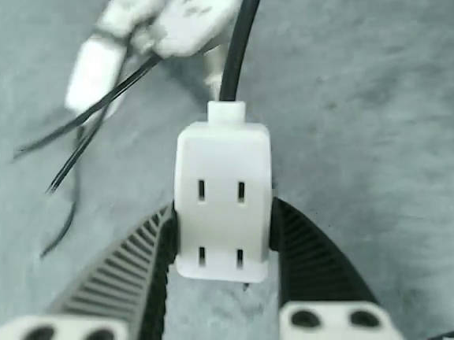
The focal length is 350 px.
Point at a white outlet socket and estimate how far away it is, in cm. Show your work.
Position in the image: (224, 202)
Edges: (223, 102), (223, 279)
Size in the image = 279 − 102 = 177 px
Physical size ≈ 6.1 cm
Distance from the camera = focal length × physical size ÷ size in the image = 350 × 6.1 ÷ 177 = 12.1 cm
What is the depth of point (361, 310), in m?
0.075
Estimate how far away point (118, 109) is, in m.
0.261
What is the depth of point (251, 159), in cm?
11.5
